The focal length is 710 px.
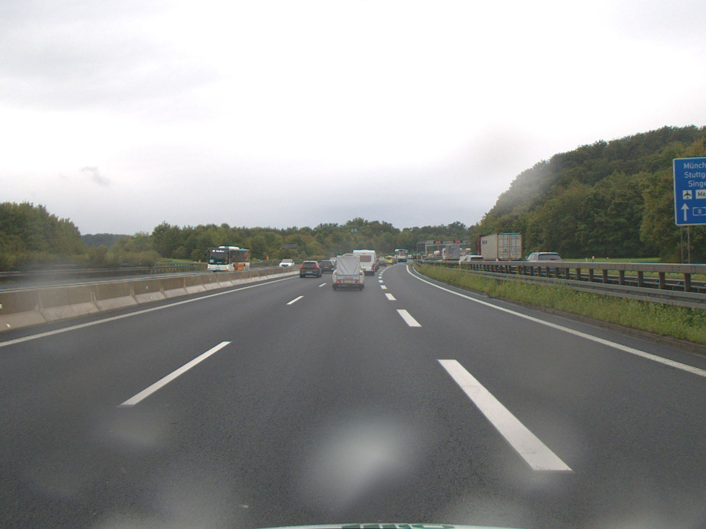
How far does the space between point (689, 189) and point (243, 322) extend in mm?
37142

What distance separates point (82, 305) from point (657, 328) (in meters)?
14.5

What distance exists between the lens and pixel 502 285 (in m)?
32.3

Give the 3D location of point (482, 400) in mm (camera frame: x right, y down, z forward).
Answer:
(1441, 1455, 7957)

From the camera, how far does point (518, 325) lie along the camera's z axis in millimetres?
17661

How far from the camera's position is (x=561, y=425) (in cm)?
682

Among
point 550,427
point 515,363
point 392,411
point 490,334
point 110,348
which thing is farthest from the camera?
point 490,334

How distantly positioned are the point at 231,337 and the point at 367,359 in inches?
165

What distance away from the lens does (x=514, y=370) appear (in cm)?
1017

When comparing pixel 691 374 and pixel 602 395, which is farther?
pixel 691 374

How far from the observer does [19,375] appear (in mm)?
9611

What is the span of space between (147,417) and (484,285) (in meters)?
31.6

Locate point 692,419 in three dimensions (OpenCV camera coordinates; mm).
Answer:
(3360, 1465, 7034)

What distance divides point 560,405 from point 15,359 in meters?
8.24

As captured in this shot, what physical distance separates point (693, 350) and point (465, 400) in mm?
7383

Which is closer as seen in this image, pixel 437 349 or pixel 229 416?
pixel 229 416

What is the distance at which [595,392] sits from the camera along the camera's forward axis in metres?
8.50

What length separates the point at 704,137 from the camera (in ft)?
227

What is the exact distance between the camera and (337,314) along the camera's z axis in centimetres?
2064

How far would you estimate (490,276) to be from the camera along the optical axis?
3710 centimetres

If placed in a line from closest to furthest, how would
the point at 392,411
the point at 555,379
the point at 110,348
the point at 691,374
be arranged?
the point at 392,411, the point at 555,379, the point at 691,374, the point at 110,348

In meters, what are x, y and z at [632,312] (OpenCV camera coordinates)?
(6.63, 1.09, 16.87)

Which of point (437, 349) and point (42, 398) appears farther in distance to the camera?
point (437, 349)
